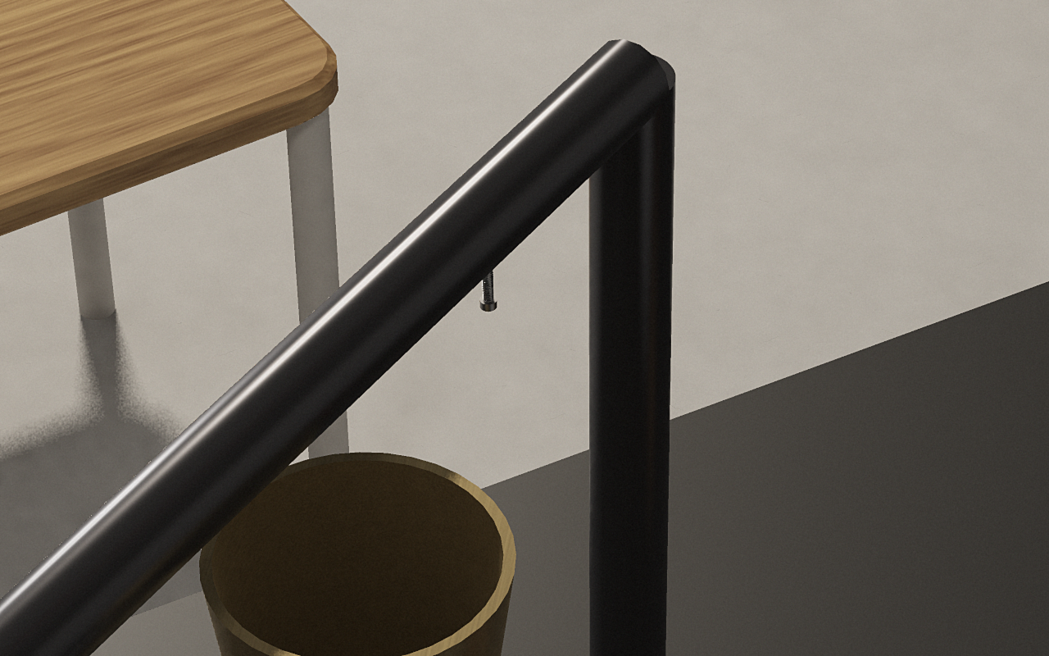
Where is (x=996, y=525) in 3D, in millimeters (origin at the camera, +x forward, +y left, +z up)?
(1286, -169, -71)

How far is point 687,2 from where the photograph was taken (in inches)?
122.51

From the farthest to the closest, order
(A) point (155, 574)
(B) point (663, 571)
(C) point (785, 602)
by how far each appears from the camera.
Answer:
(C) point (785, 602) → (B) point (663, 571) → (A) point (155, 574)

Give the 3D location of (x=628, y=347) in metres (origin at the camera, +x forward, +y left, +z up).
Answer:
(1.023, -0.030, -0.005)

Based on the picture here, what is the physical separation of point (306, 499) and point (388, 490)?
2.0cm

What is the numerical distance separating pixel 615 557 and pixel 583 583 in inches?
7.51

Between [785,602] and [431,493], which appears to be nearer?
[431,493]

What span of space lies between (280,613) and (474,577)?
2.01 inches

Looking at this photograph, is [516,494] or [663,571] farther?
[516,494]

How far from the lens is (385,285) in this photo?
891 mm

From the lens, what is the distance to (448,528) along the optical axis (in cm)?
88.2

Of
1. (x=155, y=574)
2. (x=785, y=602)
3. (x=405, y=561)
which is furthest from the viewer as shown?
(x=785, y=602)

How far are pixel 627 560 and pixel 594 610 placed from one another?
0.03 metres

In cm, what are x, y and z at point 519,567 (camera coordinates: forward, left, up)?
(127.3, 0.2, -8.5)

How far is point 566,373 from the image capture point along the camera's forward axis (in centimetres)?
273.5

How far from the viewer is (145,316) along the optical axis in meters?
2.79

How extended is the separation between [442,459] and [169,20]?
0.49 metres

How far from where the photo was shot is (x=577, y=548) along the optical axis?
4.199ft

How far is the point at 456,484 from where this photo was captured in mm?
873

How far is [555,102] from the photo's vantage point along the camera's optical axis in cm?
94.8

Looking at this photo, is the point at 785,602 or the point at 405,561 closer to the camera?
the point at 405,561

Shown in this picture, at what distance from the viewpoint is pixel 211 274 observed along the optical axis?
2833 millimetres
